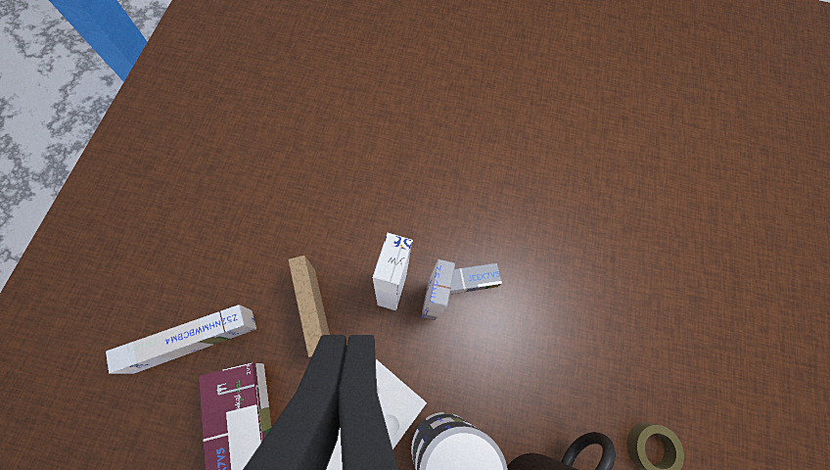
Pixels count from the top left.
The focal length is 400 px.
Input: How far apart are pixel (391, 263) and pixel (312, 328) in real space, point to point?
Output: around 117 millimeters
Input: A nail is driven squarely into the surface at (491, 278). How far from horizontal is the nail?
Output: around 89°
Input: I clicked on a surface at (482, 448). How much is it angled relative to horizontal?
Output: around 0°
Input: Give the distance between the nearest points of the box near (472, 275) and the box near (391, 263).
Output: around 43 millimeters
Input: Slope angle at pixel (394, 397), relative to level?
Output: around 0°
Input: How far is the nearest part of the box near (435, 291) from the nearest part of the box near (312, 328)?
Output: around 100 millimeters
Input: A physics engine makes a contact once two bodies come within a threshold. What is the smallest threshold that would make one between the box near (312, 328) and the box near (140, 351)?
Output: around 57 millimeters
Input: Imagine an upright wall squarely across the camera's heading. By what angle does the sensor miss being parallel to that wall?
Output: around 71°
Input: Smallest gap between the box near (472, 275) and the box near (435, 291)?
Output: around 4 millimeters
